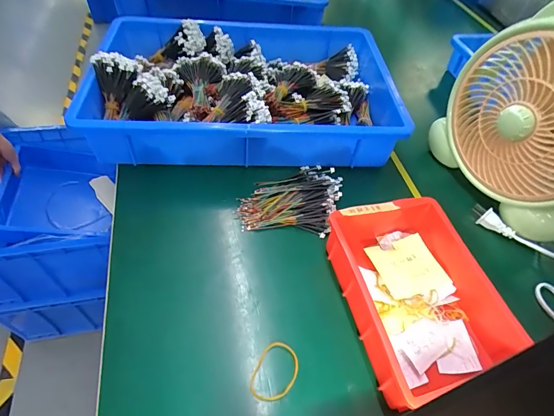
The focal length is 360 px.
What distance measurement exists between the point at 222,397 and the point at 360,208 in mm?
236

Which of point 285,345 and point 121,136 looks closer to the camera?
point 285,345

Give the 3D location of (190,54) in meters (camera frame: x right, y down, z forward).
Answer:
(-0.145, -0.256, 0.596)

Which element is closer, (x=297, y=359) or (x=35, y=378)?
(x=297, y=359)

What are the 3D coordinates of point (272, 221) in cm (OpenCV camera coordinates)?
(-0.5, 1.7, 45.5)

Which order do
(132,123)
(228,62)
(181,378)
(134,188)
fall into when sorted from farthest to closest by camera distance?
(228,62)
(134,188)
(132,123)
(181,378)

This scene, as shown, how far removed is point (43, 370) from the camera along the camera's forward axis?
1.051 metres

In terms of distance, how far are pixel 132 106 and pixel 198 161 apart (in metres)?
0.121

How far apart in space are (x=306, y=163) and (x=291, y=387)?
0.989 ft

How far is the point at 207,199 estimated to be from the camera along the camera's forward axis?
1.557 feet

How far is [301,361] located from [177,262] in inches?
6.75

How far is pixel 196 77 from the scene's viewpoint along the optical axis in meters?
0.565

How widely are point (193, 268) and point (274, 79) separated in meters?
0.376

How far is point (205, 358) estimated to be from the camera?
33.9cm

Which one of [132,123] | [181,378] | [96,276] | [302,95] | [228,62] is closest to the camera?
[181,378]

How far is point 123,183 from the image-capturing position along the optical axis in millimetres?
480

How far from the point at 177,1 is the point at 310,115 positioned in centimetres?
40.7

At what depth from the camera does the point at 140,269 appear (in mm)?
387

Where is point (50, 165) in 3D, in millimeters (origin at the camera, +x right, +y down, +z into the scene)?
(-623, -117, 983)

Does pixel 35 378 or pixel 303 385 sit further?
pixel 35 378

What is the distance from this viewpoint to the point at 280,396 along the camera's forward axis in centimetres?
32.5

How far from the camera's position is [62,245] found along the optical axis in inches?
29.27

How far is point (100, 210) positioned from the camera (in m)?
0.999
